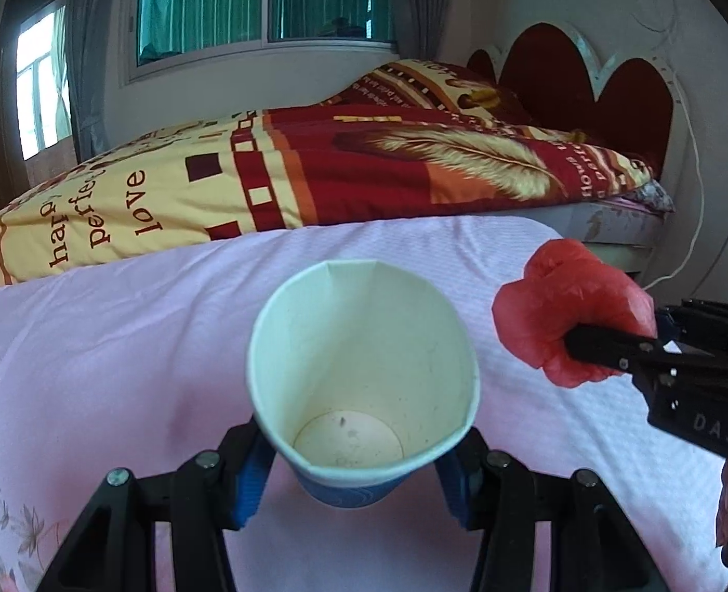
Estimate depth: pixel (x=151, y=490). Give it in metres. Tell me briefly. Looking through the camera, pixel (x=151, y=490) is about 0.060 m away.
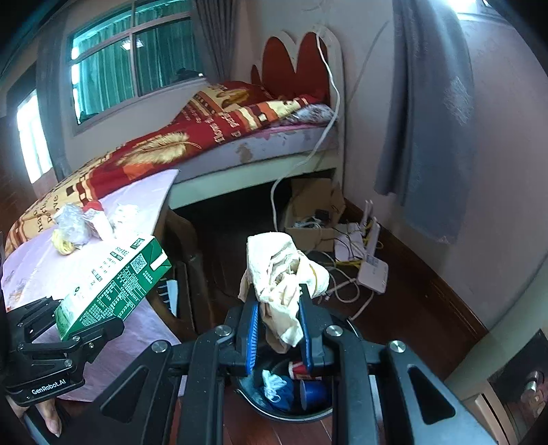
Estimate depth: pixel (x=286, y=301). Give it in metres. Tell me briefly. Looking through the camera, pixel (x=286, y=301) is about 0.098 m away.
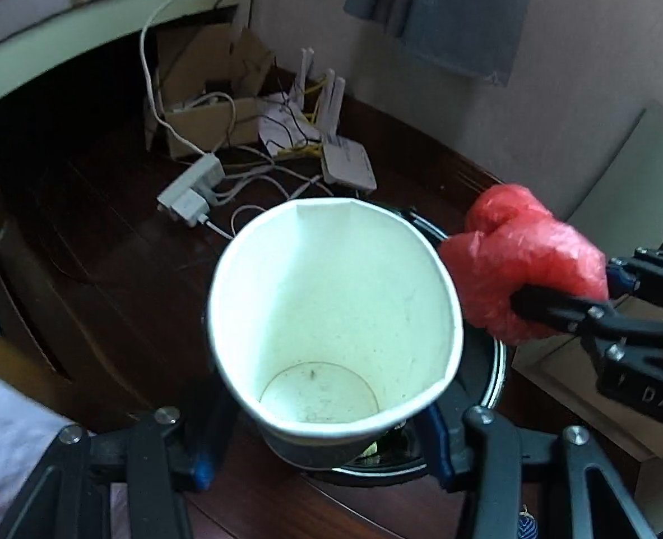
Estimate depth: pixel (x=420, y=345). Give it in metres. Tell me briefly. Looking through the camera, pixel (x=420, y=345) is about 0.101 m away.
